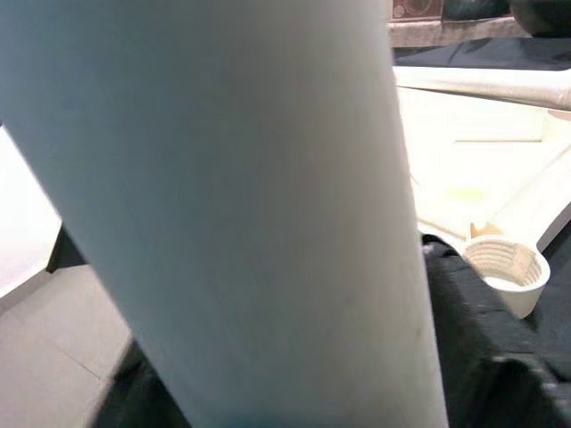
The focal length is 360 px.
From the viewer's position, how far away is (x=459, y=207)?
13.84 inches

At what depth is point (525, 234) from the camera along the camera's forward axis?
1.034 feet

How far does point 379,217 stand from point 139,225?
3.3cm

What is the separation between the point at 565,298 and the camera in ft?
0.93

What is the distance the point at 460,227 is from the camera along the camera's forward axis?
0.33 meters

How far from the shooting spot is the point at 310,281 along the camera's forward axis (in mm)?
50

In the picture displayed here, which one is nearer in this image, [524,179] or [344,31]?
[344,31]

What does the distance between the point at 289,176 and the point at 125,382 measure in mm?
52

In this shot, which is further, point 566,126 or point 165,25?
point 566,126

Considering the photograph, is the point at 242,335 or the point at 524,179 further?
the point at 524,179

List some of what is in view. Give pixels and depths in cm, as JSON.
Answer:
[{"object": "threaded corner socket", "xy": [507, 262], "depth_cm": 29.3}]

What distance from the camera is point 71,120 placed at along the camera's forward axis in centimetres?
4.2

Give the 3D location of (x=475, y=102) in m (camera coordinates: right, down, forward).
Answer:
(0.264, -0.152, 0.494)

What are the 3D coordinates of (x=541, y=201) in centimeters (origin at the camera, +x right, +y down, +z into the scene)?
(25.1, -1.1, 35.0)

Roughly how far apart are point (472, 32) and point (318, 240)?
48.56 inches

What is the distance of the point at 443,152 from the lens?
46.7cm

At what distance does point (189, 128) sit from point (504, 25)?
4.018 ft

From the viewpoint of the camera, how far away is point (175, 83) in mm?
41
